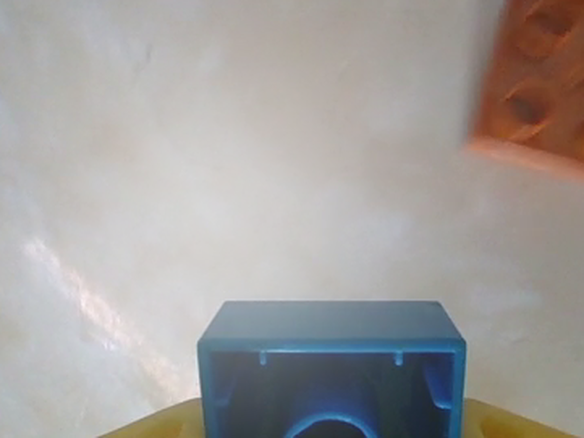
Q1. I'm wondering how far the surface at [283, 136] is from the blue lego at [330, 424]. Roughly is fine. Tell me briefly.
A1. The distance is about 8 centimeters.

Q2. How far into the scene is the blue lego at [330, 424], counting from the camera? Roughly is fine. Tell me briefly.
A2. 7 centimeters, roughly.

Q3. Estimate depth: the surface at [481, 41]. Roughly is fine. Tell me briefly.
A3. It's roughly 13 centimeters from the lens.

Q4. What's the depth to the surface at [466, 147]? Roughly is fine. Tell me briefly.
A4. Approximately 14 centimeters.

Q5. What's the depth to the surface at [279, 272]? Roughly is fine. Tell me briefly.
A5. The camera is 14 centimeters from the surface at [279, 272].

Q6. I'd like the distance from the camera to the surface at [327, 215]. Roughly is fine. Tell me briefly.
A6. It's about 14 centimeters away.

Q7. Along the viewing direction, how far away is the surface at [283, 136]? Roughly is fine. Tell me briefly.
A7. Looks like 14 centimeters.

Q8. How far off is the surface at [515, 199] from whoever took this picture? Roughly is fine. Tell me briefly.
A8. Approximately 13 centimeters.

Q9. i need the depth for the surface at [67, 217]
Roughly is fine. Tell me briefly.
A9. That's 15 centimeters.

